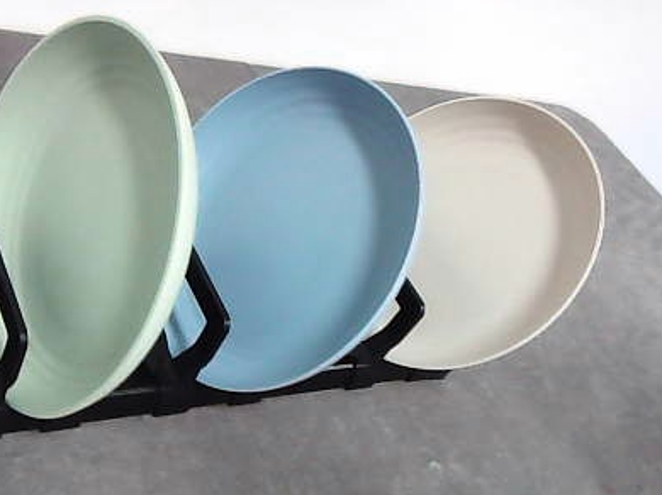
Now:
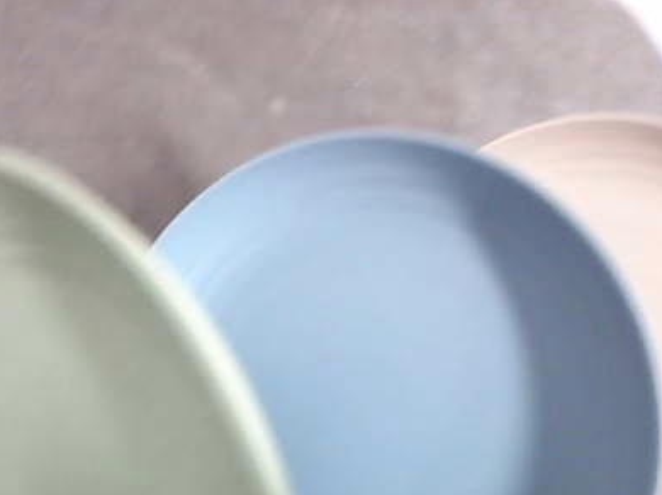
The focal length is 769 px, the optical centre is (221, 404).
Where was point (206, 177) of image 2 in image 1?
hidden
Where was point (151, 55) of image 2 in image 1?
[201, 109]
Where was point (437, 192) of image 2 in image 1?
[329, 98]
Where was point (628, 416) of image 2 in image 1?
[417, 181]
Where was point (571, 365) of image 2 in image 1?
[394, 168]
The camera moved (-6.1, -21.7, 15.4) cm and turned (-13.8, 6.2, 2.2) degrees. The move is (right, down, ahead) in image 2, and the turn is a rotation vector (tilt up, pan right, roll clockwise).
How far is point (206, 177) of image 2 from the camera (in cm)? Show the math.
Same point in image 1: hidden, so can't triangulate
Depth by eye ≈ 43.1 cm
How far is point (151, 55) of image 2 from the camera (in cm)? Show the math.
Same point in image 1: (201, 109)
Lens distortion: small
With the camera's turn undone = (201, 109) rotated by (13.8, -6.2, -2.2) degrees = (91, -132)
Shift in y = -132 - 55 = -187 px
Pixels from centre = -132 - 404 = -536 px
Depth = (focal length * move down - pixels from centre * move ahead) / shift = (769 * (-21.7) - (-536) * 15.4) / (-187) = (-16687.3 - (-8254.4)) / (-187) = -8432.9 / (-187) = 45.1 cm
